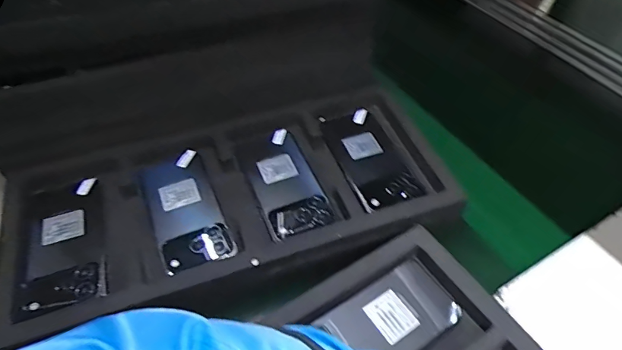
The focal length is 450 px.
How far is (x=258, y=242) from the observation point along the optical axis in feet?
1.607

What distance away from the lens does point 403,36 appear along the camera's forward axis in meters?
0.602

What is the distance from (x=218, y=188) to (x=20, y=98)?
0.265m

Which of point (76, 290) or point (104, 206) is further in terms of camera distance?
point (104, 206)

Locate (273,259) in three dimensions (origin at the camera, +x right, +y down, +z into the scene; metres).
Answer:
(-0.038, 0.086, 0.460)

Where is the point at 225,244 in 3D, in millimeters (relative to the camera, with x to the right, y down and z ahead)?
(-93, 76, 493)

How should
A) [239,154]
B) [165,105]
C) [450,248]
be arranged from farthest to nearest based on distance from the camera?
[165,105] → [239,154] → [450,248]

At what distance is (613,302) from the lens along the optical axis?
0.478 m

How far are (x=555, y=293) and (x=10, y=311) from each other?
555 mm

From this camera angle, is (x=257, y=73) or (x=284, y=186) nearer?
(x=284, y=186)

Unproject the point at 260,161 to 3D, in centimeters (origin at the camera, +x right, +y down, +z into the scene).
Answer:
(-6.6, -1.8, 58.5)

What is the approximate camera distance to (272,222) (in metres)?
0.508

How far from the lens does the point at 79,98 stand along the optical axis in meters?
0.555

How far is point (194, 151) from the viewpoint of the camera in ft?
2.014

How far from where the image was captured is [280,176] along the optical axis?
55.6cm

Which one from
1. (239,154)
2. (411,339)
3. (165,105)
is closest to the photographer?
(411,339)

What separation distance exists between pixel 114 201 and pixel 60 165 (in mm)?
97

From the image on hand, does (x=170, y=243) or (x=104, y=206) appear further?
(x=104, y=206)

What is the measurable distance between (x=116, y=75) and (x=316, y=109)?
27.6 cm

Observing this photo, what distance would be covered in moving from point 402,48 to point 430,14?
0.056 metres

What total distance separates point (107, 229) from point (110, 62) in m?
0.219

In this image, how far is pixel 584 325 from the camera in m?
0.468

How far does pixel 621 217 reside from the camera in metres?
0.533
